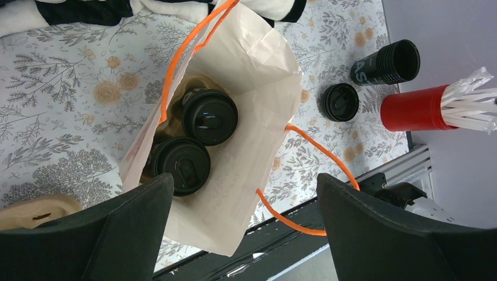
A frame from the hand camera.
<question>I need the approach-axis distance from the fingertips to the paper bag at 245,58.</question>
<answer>19.6 centimetres</answer>
